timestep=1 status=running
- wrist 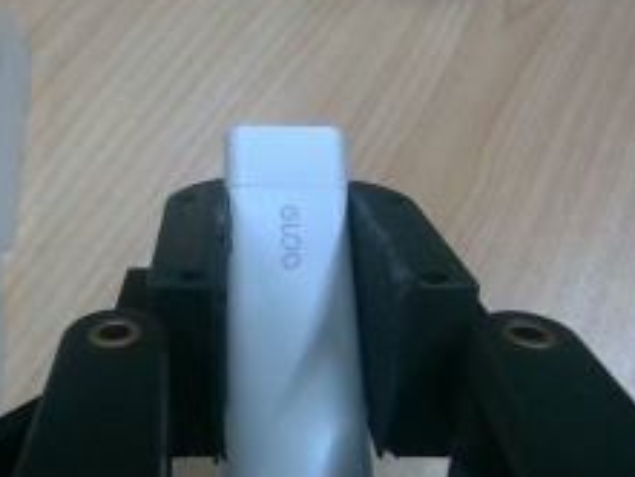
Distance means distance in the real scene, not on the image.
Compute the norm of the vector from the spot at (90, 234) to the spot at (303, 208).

9.0 cm

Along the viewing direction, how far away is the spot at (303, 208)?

9.7 cm

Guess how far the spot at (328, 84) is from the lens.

19.4 cm

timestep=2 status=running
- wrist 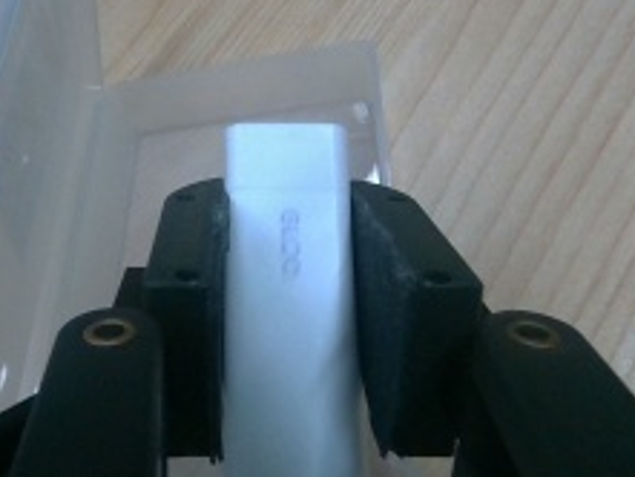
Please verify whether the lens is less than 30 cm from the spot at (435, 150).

yep

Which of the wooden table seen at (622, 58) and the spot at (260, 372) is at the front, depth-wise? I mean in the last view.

the spot at (260, 372)

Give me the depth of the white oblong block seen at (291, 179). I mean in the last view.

9.8 cm

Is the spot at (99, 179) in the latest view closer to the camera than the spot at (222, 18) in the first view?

yep

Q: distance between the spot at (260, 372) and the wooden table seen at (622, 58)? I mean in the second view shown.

12.6 cm

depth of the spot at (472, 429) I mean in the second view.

7.3 cm

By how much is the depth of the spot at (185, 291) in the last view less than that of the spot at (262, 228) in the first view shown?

2.1 cm

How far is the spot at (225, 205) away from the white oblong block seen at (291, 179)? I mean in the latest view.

1.1 cm

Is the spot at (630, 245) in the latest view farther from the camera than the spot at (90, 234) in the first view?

nope

